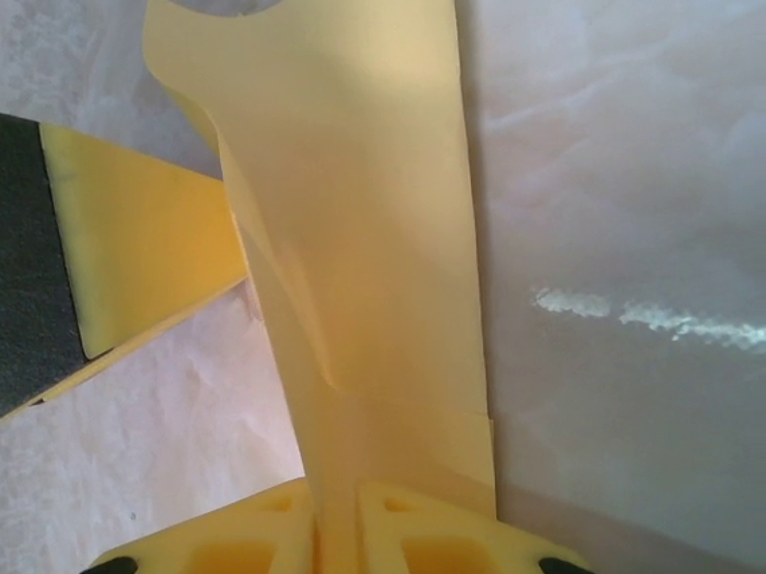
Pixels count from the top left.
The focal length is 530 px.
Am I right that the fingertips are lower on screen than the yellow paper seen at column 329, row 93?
yes
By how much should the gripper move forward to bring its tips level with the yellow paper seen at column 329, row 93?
~0.044 metres
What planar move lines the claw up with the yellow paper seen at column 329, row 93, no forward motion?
0.002 metres left / 0.064 metres up
